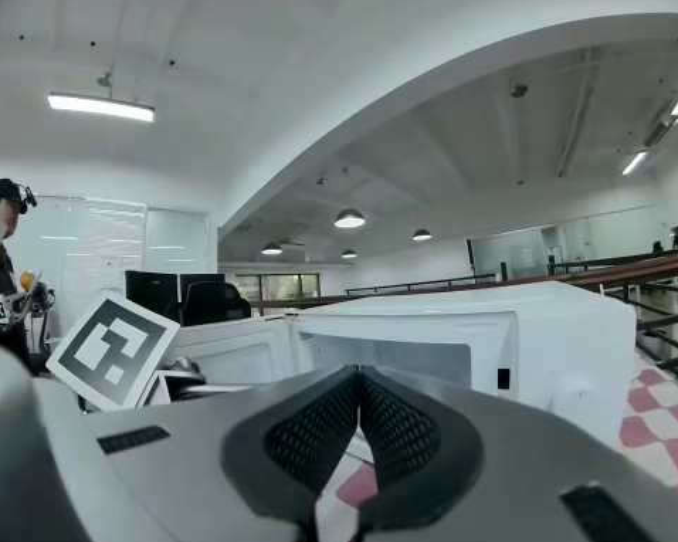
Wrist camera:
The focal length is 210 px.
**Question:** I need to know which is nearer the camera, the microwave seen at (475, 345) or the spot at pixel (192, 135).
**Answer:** The microwave seen at (475, 345).

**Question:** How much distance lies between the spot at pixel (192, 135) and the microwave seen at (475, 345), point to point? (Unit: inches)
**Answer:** 149.3 in.

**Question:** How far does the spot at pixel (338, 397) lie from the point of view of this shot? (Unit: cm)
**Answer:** 8.9 cm.

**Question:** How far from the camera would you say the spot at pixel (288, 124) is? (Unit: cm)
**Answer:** 179.3 cm.

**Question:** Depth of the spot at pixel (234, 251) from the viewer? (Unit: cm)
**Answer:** 514.5 cm.

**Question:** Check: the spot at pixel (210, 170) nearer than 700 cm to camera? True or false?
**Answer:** True.

